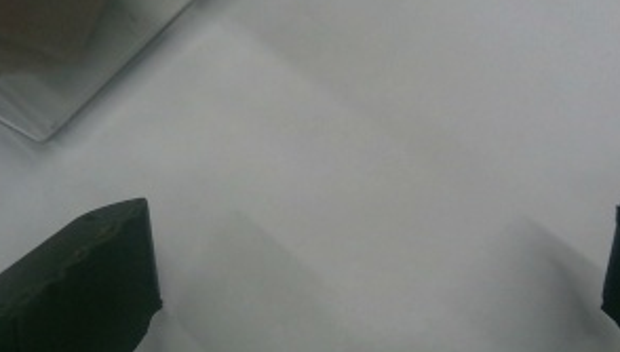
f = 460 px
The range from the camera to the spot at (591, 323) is 96mm.
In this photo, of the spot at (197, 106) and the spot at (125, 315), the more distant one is the spot at (197, 106).
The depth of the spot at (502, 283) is 100mm.
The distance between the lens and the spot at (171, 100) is 122mm.
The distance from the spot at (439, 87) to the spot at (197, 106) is 63mm.
